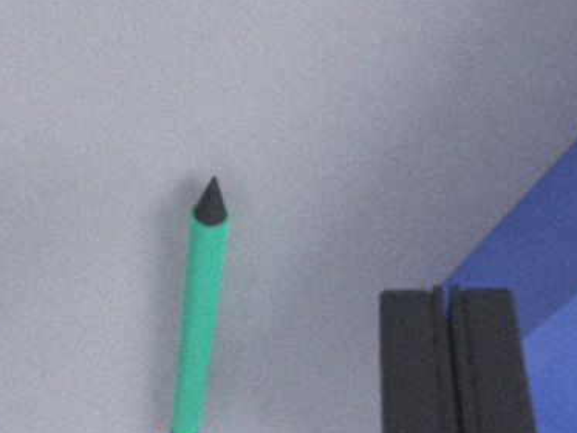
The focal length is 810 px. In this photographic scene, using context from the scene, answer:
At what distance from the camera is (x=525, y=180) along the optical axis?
167 millimetres

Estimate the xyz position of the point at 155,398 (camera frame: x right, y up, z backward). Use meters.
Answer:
(-0.040, -0.056, -0.254)

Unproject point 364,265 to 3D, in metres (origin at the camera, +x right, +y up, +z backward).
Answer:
(0.018, -0.012, -0.195)

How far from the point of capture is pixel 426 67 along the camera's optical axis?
15.3cm

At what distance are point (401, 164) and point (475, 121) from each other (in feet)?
0.064

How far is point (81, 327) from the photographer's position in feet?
0.767

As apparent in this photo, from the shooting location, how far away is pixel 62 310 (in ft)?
0.753

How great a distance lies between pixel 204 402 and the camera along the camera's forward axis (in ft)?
0.824

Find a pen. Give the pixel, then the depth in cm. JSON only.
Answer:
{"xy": [198, 316], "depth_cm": 20.6}

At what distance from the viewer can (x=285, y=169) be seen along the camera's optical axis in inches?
7.00

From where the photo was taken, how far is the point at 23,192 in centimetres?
19.8

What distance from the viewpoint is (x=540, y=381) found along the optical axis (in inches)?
8.28
